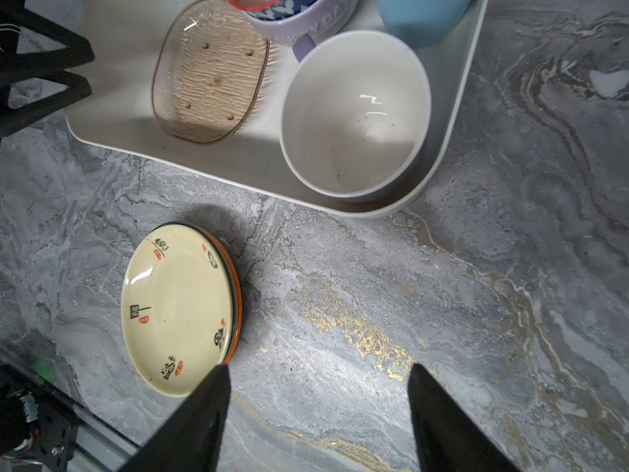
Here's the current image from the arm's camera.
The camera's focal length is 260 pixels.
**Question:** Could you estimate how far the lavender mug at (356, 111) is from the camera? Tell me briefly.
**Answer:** It's 8.5 inches away.

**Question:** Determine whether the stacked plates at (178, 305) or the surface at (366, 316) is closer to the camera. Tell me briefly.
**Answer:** The nearer one is the surface at (366, 316).

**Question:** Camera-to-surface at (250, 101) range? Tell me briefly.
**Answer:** It's 10.9 inches away.

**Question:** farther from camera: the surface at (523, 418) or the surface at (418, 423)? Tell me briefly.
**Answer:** The surface at (523, 418) is further away.

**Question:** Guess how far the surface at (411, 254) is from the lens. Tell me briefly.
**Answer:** Maybe 8.4 inches.

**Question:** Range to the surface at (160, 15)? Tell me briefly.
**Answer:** Looks like 13.1 inches.

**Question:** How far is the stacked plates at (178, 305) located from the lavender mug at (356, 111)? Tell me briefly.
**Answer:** Approximately 10.2 inches.

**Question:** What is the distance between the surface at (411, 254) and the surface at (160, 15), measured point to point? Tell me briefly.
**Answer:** Approximately 16.1 inches.

